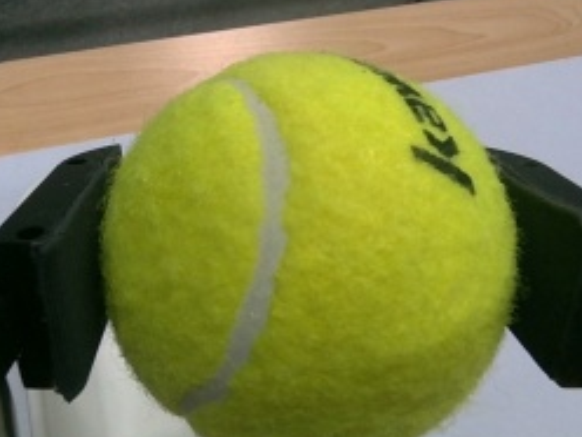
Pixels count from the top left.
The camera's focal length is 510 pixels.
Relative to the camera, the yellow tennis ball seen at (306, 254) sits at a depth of 0.07m.
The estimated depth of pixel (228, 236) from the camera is 0.07m.
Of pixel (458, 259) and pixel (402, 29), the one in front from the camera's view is pixel (458, 259).
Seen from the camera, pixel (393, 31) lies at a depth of 0.41m.
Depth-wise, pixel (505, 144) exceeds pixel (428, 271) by 0.26m.
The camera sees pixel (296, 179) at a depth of 0.07m.
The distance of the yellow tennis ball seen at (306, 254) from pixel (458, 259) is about 0.02m.
